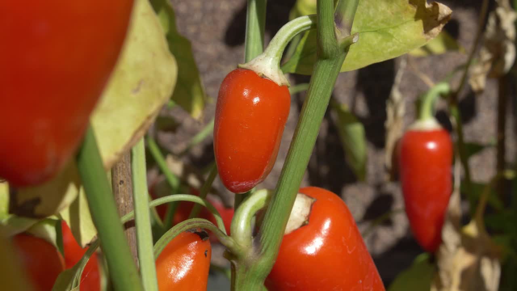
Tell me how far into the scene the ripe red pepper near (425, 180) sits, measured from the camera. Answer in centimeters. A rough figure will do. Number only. 33
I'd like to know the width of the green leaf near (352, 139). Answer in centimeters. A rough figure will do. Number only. 1
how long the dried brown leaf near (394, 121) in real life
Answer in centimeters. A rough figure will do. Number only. 6
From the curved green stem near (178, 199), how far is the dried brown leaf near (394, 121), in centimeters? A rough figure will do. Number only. 18
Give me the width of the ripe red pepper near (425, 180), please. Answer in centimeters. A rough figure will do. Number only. 2
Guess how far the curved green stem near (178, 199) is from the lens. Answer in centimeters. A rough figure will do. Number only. 20
